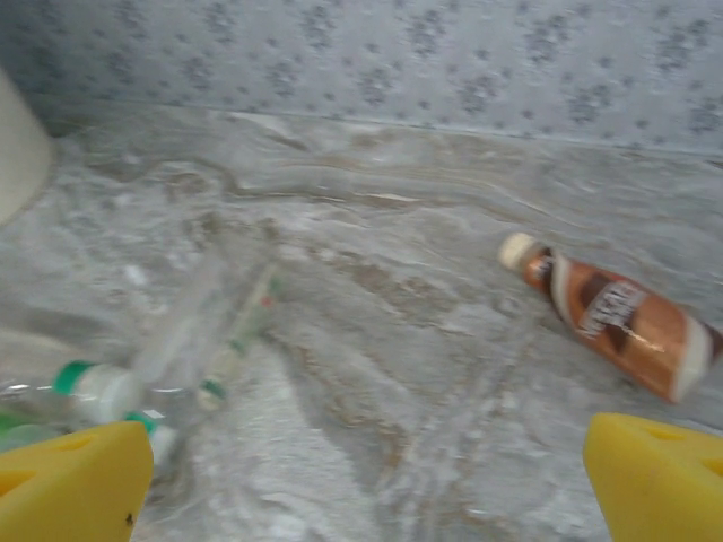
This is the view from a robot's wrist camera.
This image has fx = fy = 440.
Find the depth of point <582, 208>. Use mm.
Its depth is about 423 millimetres.

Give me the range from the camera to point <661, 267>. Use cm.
Depth: 37.9 centimetres.

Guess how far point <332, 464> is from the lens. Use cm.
About 31.1 centimetres from the camera.

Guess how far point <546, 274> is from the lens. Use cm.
Looks like 34.4 centimetres.

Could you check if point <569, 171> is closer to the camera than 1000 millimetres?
Yes

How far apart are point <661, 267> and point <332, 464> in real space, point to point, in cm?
I get 32.1 centimetres.

